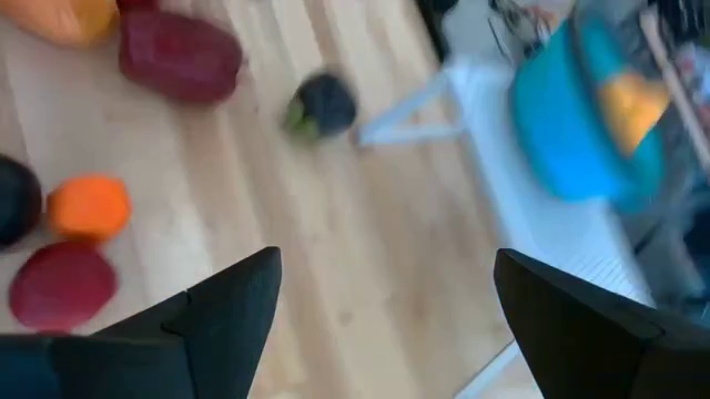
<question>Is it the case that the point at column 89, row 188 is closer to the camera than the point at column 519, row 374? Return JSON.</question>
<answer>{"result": true}</answer>
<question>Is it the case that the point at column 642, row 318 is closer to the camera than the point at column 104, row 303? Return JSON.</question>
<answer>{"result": true}</answer>
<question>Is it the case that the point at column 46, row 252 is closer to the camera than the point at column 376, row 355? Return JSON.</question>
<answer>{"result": true}</answer>
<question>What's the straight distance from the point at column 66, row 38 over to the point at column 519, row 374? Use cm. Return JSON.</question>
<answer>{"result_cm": 54.6}</answer>
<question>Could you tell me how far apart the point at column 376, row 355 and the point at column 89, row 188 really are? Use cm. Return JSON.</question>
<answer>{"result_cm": 25.4}</answer>
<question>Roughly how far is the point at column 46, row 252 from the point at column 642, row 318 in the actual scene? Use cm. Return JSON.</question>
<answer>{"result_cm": 24.1}</answer>
